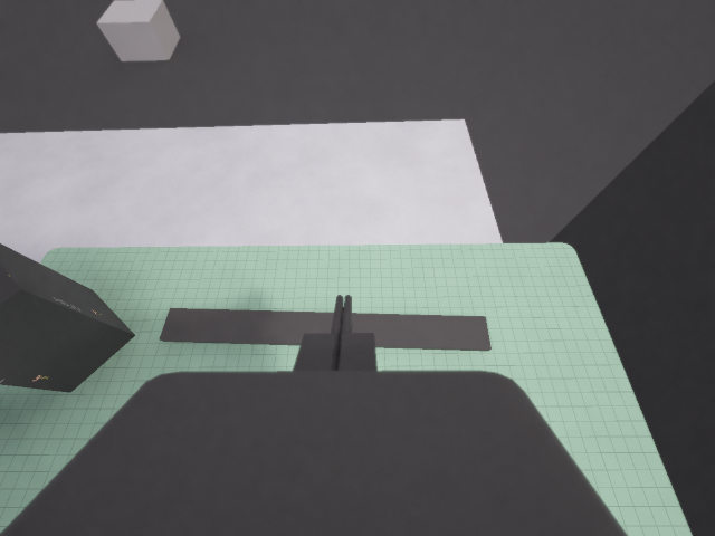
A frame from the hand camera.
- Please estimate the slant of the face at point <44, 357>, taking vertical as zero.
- 0 degrees.
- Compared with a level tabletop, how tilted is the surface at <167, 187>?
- 0 degrees.
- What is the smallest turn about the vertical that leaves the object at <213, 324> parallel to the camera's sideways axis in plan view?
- 2 degrees.
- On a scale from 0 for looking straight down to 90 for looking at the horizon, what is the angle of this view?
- 28 degrees.
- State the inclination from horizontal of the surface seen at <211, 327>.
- 0 degrees.
